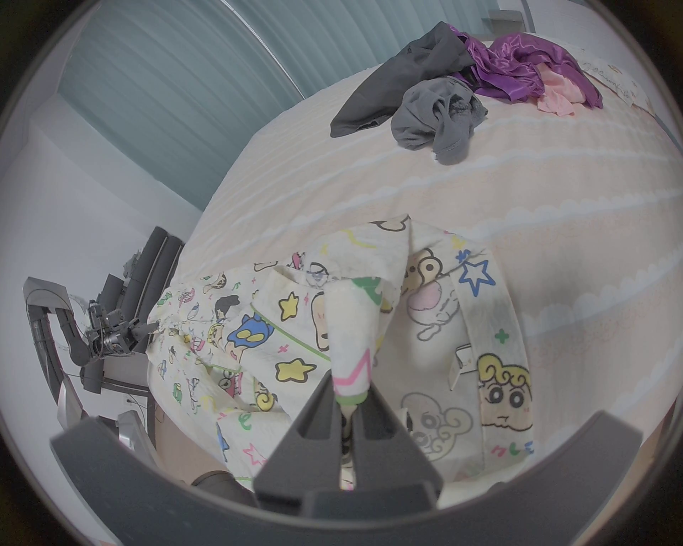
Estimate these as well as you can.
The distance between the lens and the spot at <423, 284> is 12 cm.
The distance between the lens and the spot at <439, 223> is 14 cm.
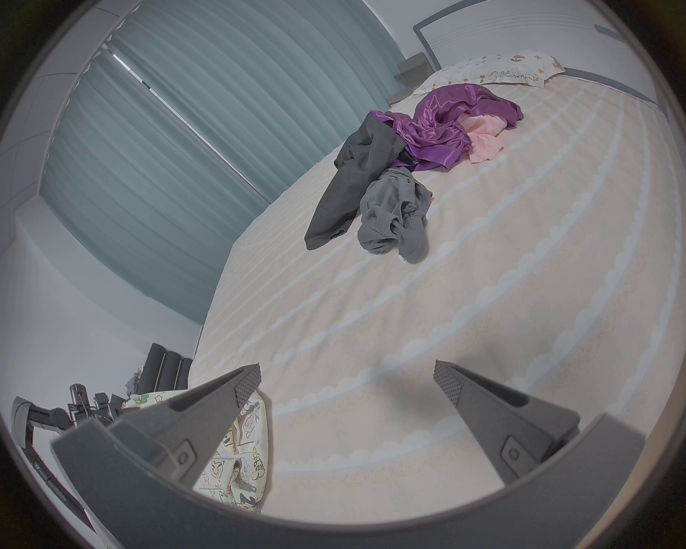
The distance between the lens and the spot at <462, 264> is 18 cm.
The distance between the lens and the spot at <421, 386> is 14 cm.
